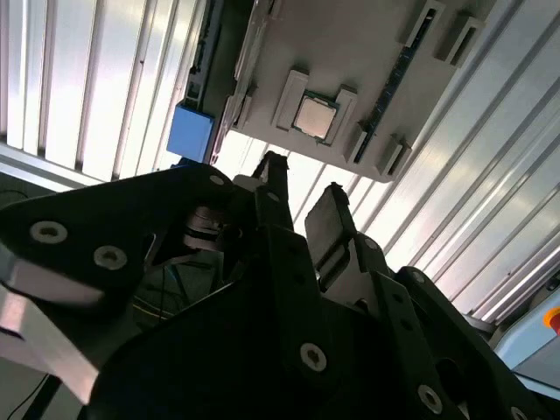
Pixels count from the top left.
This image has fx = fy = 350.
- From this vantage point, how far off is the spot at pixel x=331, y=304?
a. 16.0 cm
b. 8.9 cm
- b
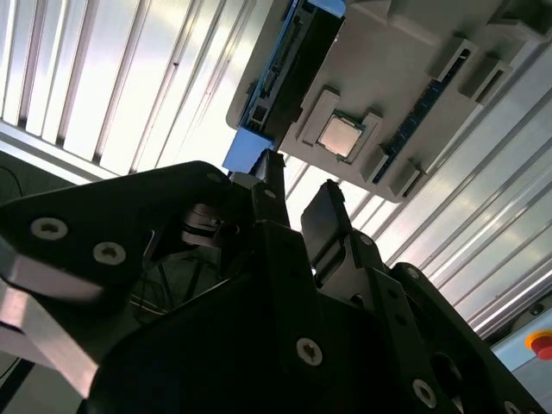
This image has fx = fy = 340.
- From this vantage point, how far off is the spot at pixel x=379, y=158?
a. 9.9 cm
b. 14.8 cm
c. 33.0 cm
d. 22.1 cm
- c
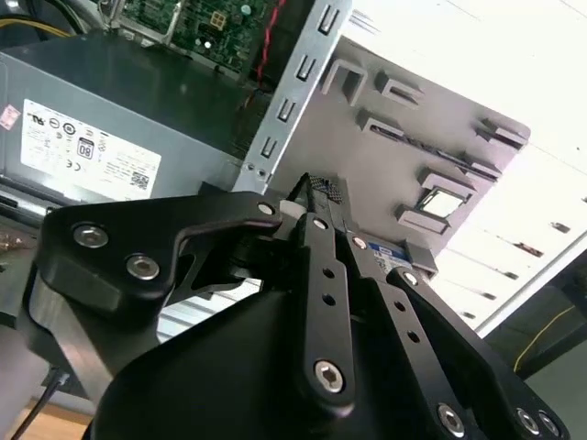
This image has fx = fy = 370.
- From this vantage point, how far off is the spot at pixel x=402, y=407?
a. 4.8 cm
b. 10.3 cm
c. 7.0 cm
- c
